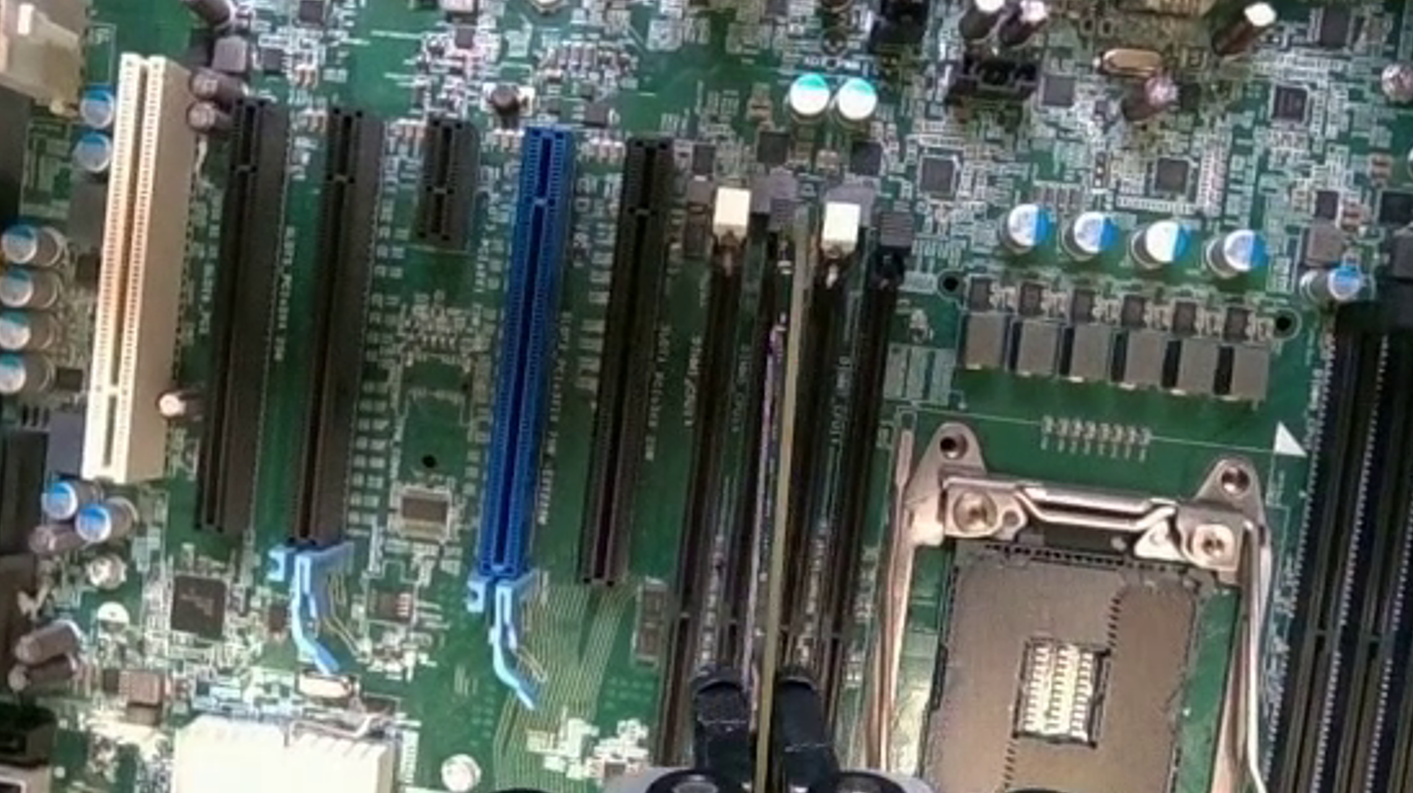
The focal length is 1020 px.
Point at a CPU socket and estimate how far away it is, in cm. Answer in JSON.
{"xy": [1062, 657], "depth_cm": 20.5}
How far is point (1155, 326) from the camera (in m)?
0.202
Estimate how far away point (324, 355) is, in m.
0.205
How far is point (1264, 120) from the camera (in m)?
0.199
